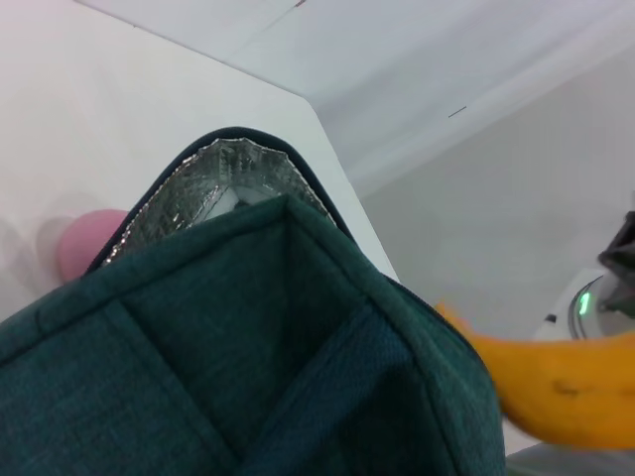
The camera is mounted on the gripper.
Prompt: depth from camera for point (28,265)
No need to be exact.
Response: 12 inches

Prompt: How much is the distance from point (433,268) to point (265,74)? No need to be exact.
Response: 38 inches

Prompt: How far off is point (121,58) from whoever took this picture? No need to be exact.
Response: 19 inches

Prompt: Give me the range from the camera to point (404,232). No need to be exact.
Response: 63 inches

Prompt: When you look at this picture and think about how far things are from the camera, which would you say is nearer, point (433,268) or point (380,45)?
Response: Point (380,45)

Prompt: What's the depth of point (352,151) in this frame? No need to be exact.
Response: 47 inches

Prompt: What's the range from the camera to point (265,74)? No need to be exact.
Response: 29 inches

